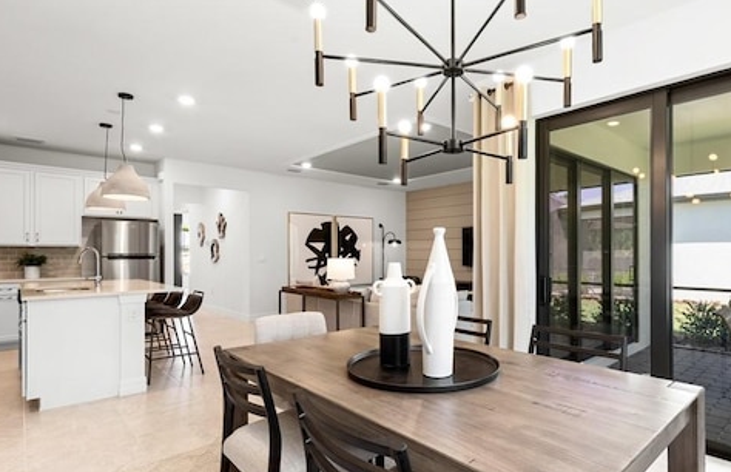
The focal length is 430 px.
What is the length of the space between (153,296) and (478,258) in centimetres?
327

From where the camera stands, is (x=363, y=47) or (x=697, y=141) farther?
(x=363, y=47)

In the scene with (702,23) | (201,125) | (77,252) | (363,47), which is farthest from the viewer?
(77,252)

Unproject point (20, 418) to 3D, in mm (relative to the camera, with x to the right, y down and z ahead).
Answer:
(-2576, 1397, 3450)

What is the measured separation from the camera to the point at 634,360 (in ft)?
9.06

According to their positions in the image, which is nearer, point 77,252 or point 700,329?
point 700,329

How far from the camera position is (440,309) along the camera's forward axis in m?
1.55

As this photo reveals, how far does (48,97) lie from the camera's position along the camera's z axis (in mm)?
4379

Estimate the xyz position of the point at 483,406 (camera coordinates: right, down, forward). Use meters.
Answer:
(0.39, 0.55, 1.31)

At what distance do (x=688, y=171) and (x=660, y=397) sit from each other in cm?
187

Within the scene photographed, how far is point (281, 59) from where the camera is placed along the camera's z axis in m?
3.37

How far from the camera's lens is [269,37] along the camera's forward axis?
3.06 metres

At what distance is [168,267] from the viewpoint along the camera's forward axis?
23.7ft

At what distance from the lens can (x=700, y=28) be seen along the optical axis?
91.8 inches

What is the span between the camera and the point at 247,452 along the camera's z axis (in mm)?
1700

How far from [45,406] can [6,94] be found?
2808 mm

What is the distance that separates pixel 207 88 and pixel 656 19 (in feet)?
11.4

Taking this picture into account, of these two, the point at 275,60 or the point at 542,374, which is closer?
the point at 542,374

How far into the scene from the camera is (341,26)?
113 inches

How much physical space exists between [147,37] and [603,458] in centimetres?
351

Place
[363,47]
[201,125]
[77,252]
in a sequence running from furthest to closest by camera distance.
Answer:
[77,252]
[201,125]
[363,47]

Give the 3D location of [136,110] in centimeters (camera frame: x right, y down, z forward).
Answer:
(-225, -124, 465)

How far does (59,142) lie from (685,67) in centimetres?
686
